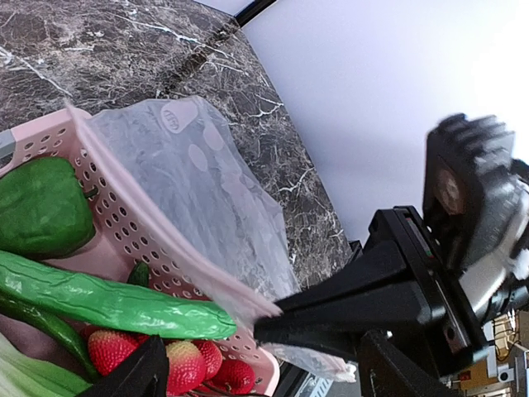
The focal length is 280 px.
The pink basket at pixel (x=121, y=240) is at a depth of 232 millimeters.
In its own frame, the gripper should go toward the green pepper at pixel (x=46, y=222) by 141 millimeters to the left and 12 millimeters up.
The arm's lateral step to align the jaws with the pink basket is 124 millimeters to the left.
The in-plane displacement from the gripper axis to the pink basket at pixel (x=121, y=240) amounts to 124 millimeters to the left and 40 millimeters down.
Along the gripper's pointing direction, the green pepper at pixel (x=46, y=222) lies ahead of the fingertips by 68 millimeters.
